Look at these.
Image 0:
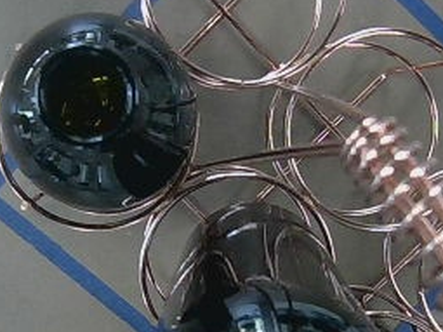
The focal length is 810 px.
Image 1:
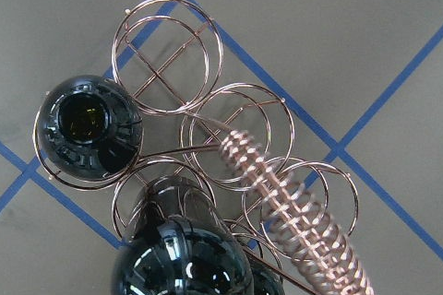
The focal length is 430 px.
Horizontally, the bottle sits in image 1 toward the left.
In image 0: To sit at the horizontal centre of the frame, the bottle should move right.
